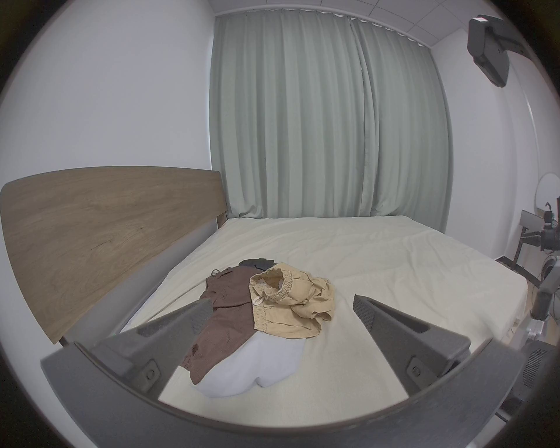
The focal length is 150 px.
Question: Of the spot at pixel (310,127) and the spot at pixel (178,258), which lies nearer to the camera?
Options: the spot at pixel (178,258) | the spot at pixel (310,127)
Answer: the spot at pixel (178,258)

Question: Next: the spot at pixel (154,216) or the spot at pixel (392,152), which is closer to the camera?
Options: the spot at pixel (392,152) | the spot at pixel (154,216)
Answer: the spot at pixel (154,216)

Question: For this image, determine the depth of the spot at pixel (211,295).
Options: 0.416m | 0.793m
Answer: 0.416m

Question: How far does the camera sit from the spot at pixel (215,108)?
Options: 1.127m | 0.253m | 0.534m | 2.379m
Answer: 1.127m

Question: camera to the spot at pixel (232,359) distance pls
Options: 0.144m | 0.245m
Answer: 0.245m

